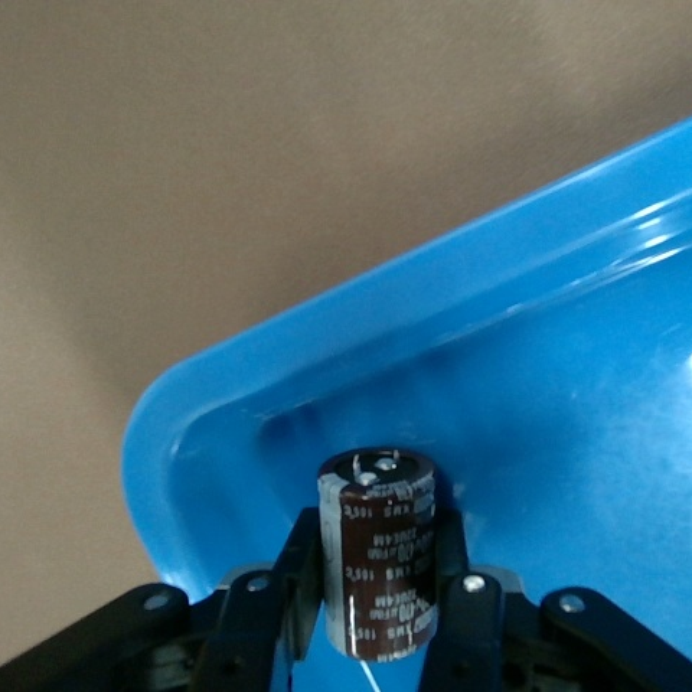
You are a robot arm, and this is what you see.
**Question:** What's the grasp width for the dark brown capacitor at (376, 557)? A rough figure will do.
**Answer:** roughly 3 cm

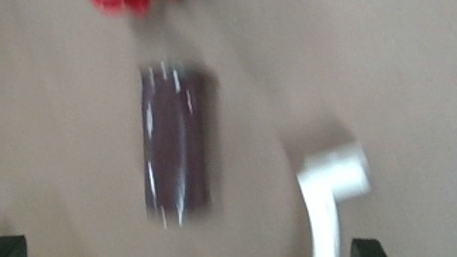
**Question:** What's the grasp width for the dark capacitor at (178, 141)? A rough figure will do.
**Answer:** roughly 3 cm

